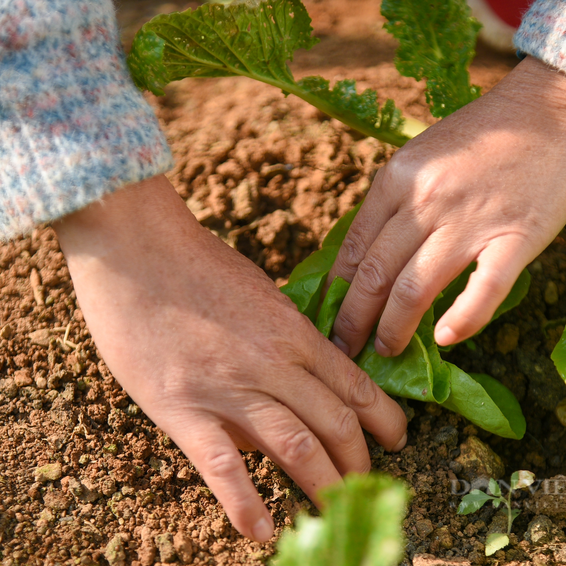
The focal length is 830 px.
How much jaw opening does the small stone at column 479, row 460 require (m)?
About 0.023 metres across.
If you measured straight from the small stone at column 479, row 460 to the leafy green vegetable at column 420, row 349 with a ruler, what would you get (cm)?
Around 5.7 centimetres.
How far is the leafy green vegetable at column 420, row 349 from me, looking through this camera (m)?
0.365 metres or so.
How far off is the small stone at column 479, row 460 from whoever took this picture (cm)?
Approximately 37.1 centimetres.
